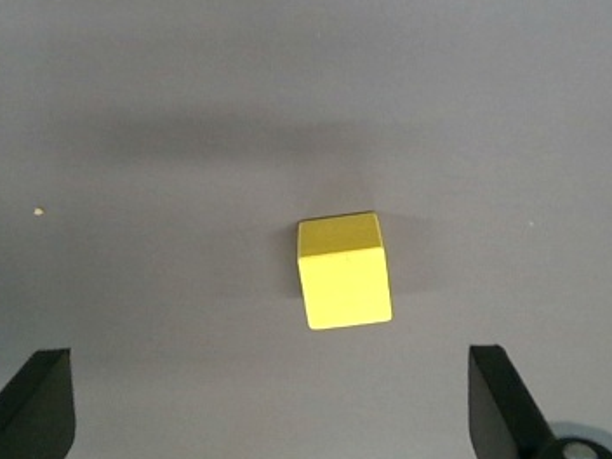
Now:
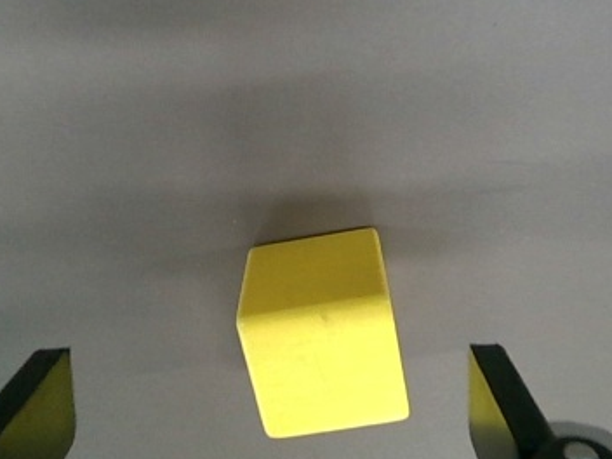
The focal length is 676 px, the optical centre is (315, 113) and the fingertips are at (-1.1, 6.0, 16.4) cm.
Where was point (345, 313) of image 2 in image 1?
[359, 257]
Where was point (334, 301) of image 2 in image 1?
[353, 250]
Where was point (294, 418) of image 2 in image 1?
[327, 316]
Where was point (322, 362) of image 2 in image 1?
[344, 284]
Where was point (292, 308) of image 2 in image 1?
[329, 253]
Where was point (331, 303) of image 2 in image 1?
[351, 251]
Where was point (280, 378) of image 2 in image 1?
[320, 293]
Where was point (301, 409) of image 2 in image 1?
[331, 311]
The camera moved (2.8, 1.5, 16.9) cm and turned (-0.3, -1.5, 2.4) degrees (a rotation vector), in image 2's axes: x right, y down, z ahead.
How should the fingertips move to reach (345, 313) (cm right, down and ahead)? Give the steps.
Same point in image 1: (359, 257)
Lens distortion: small
Without the rotation = (359, 257) rotated by (0.3, 1.5, -2.4) degrees = (383, 251)
Shift in y = 251 − 313 = -62 px
Pixels from centre = 251 − 113 = 138 px
Depth = (focal length × move down − pixels from centre × move ahead) / shift = (676 × 1.5 − 138 × 16.9) / (-62) = (1014 − 2332.2) / (-62) = -1318.2 / (-62) = 21.3 cm
Right of the camera = (x − centre x) × depth / focal length = (345 − 315) × 21.3 / 676 = 0.9 cm
Down from the camera = (y − centre y) × depth / focal length = (313 − 113) × 21.3 / 676 = 6.3 cm
Offset = (right, down, depth) − fingertips = (0.9, 6.3, 21.3) − (-1.1, 6.0, 16.4) = (2.0, 0.3, 4.9) cm
Would closing now pinch that exact spot? no
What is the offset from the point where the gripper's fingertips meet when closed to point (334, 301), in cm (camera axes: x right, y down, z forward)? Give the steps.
Same point in image 1: (353, 250)
Lens distortion: small
Without the rotation = (353, 250) rotated by (0.3, 1.5, -2.4) degrees = (376, 244)
Shift in y = 244 − 301 = -57 px
Pixels from centre = 244 − 113 = 131 px
Depth = (focal length × move down − pixels from centre × move ahead) / shift = (676 × 1.5 − 131 × 16.9) / (-57) = (1014 − 2213.9) / (-57) = -1199.9 / (-57) = 21.1 cm
Right of the camera = (x − centre x) × depth / focal length = (334 − 315) × 21.1 / 676 = 0.6 cm
Down from the camera = (y − centre y) × depth / focal length = (301 − 113) × 21.1 / 676 = 5.9 cm
Offset = (right, down, depth) − fingertips = (0.6, 5.9, 21.1) − (-1.1, 6.0, 16.4) = (1.7, -0.1, 4.7) cm
Would closing now pinch that exact spot? no
